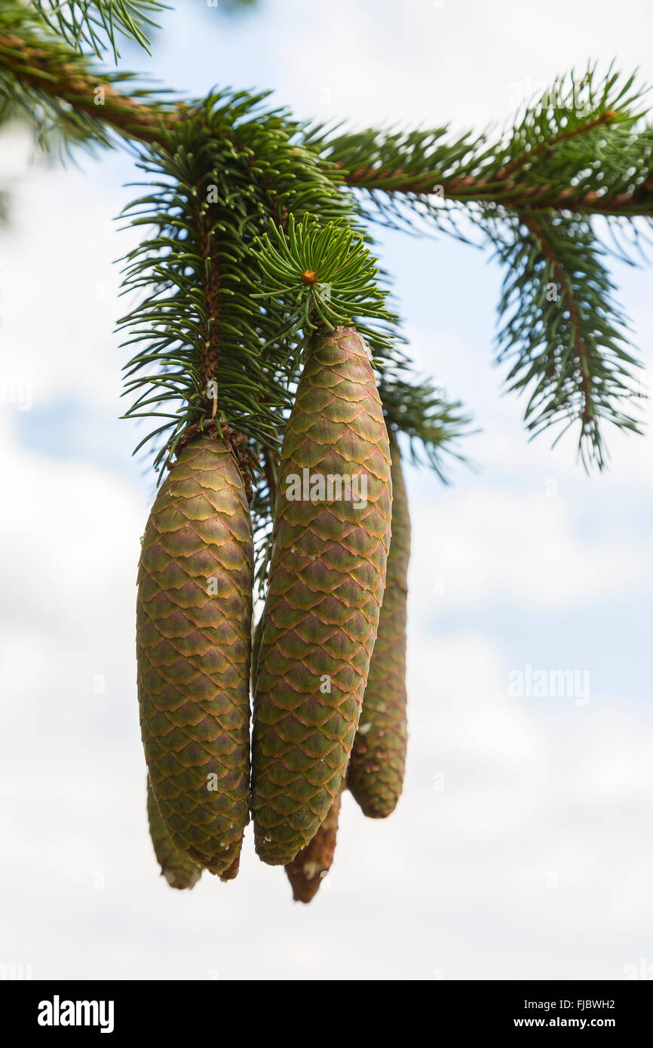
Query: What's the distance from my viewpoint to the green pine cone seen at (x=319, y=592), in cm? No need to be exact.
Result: About 33 centimeters.
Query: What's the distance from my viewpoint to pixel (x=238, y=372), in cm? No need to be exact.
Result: About 38 centimeters.
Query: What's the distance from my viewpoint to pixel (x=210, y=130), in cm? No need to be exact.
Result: About 40 centimeters.
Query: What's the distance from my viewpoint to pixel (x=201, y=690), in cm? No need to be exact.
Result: About 33 centimeters.
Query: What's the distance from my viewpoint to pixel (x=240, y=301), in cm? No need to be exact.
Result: About 39 centimeters.
